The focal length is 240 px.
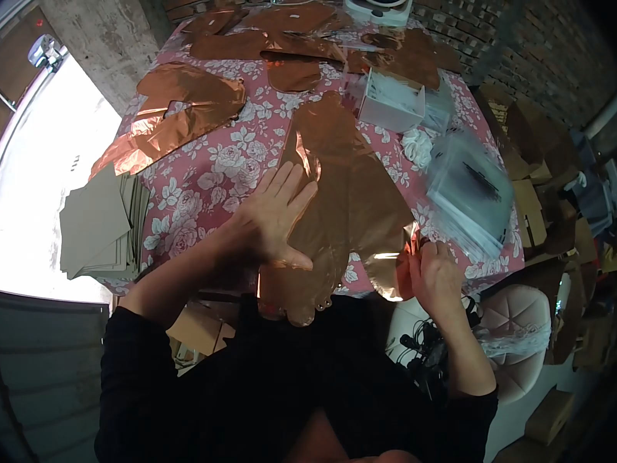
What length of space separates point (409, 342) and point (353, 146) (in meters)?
0.597

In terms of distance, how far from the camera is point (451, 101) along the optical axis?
47.2cm

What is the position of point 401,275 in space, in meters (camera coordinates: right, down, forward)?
(0.156, 0.073, 0.370)

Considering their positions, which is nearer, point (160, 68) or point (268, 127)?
point (268, 127)

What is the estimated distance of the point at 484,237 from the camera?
1.234 feet

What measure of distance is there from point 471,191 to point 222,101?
557 millimetres

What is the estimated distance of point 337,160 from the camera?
1.334 feet

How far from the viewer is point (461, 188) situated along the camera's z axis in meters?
0.400

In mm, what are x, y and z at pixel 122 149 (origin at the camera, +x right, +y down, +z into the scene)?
(-420, -186, 392)

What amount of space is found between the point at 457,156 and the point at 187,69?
702mm

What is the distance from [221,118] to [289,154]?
17.2 centimetres

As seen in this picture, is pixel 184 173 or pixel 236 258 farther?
pixel 184 173

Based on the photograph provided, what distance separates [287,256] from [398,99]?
34.9 centimetres

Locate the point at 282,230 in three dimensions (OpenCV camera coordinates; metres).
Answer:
(-0.039, -0.001, 0.351)

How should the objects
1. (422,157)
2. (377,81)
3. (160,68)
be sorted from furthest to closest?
(160,68), (422,157), (377,81)

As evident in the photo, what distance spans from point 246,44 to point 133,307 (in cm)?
65.8

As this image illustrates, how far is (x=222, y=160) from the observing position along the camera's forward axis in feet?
1.315

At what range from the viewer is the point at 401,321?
66.5cm

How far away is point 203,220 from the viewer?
0.372 m

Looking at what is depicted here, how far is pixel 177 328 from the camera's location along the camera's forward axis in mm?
752

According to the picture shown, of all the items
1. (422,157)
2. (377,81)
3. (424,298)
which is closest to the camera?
(424,298)

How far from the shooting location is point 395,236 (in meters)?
0.378
